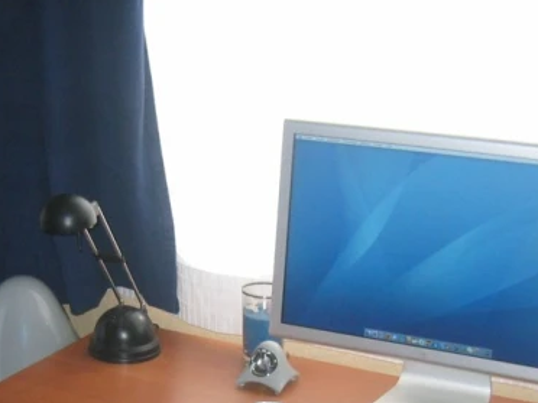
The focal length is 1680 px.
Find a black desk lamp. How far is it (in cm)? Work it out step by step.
Location: (122, 318)
Edges: (64, 194), (141, 361)
Apparent span = sqrt((141 - 64)^2 + (361 - 194)^2) = 184 px
Actual span: about 26.1 cm
Depth = focal length * actual span / apparent span = 1680 * 26.1 / 184 = 238.3 cm
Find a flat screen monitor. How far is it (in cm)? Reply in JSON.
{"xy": [447, 263], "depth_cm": 210.9}
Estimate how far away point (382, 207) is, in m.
2.120
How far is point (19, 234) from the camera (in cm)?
255.3
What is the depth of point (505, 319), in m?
2.098
